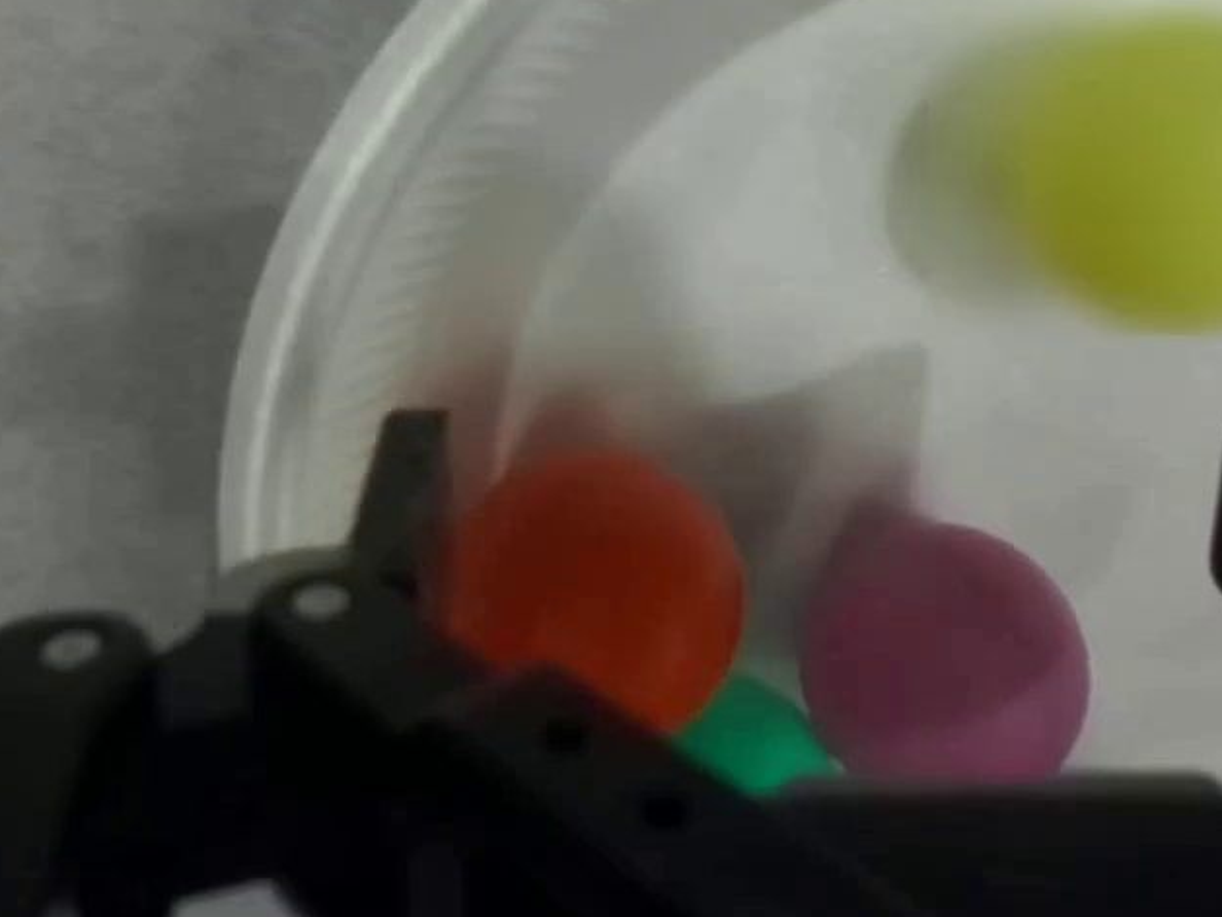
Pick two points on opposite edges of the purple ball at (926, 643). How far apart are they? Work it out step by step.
True size ≈ 3.9 cm
Opposite edges: (796, 636), (1086, 653)
Size in pixels = √((1086 − 796)² + (653 − 636)²) = 290 px
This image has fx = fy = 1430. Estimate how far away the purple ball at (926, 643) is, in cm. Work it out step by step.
Depth = focal length × true size / size in pixels = 1430 × 3.9 / 290 = 19.2 cm
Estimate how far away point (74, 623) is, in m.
0.110
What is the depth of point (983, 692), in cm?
18.8
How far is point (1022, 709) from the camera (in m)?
0.188
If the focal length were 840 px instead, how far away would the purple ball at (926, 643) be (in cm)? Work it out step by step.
Depth = focal length × true size / size in pixels = 840 × 3.9 / 290 = 11.3 cm
